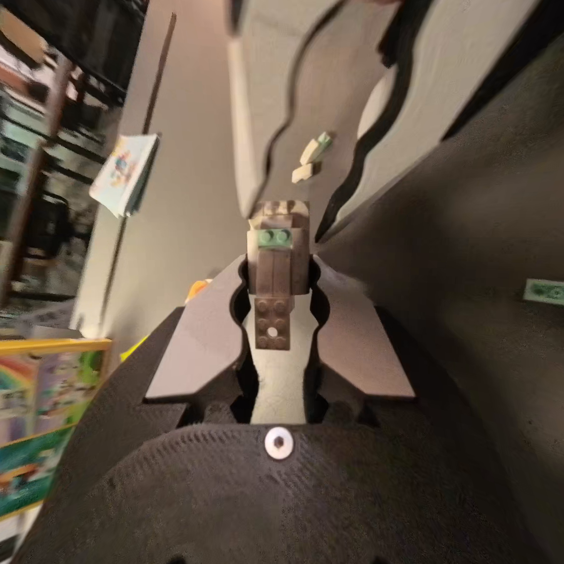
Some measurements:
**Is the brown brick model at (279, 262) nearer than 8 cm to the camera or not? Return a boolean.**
False

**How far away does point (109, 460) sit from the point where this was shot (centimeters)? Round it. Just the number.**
5

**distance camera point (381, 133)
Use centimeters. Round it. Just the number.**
9

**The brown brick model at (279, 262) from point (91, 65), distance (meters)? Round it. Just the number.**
2.13

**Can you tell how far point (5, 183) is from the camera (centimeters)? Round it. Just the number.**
458

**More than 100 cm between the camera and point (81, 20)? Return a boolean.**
True

